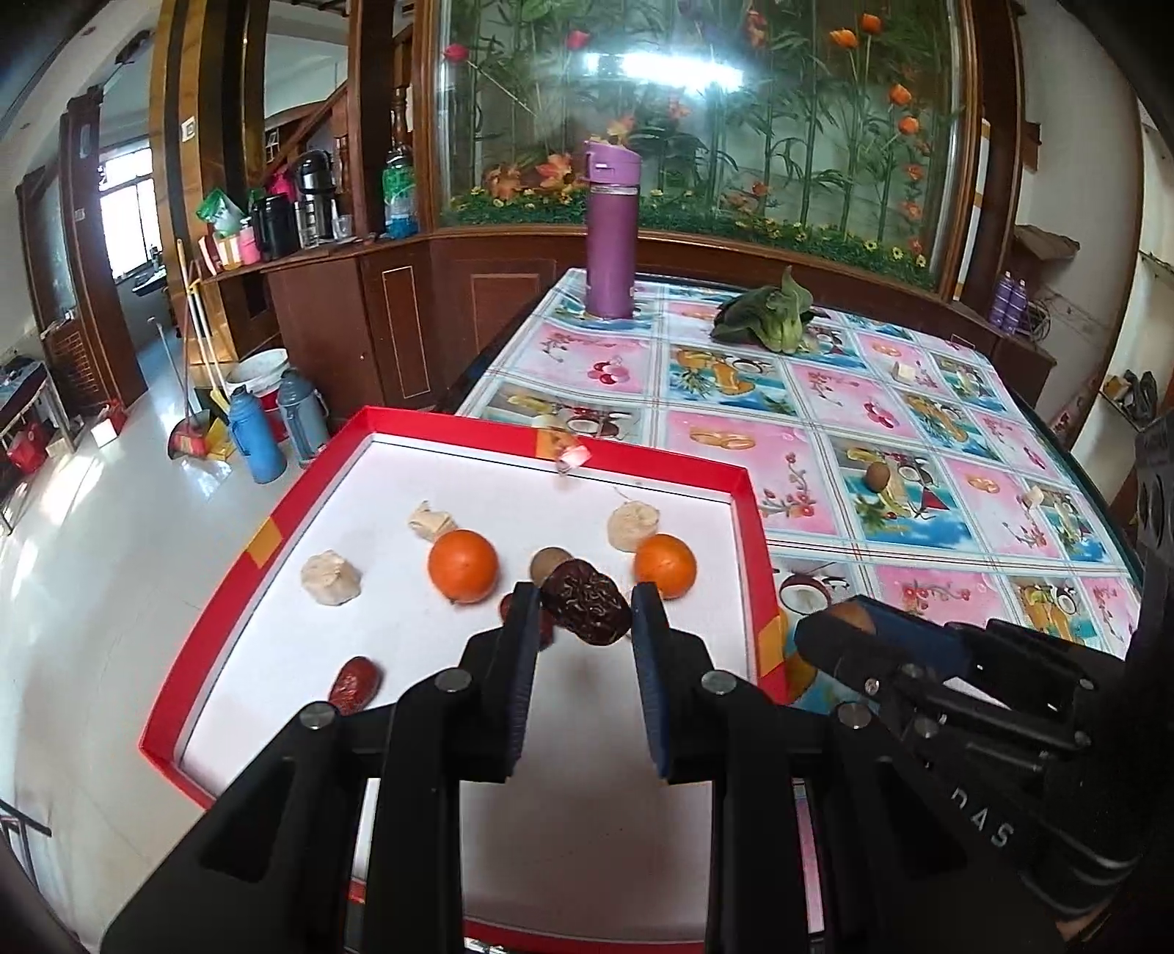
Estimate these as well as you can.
A string stretched from the wrinkled dark red date at [587, 613] to the pink-and-blue fruit-print cloth at [843, 410] would measure 39.9 centimeters.
Of the loose red date at [352, 685] and the red-rimmed tray at [759, 557], the more distant from the viewpoint is the red-rimmed tray.
The range from the camera to the wrinkled dark red date at [587, 613] is 11.7 centimeters.
The width across the wrinkled dark red date at [587, 613] works out to 1.8 centimeters.
A string stretched from the red-rimmed tray at [759, 557] to the purple flask at [610, 231] would measure 42.6 centimeters.
From the viewpoint of this photo, the pink-and-blue fruit-print cloth at [843, 410] is 39.7 centimeters away.
The Euclidean distance from the leafy green vegetable at [767, 315] to the loose red date at [352, 685] measures 51.8 centimeters.
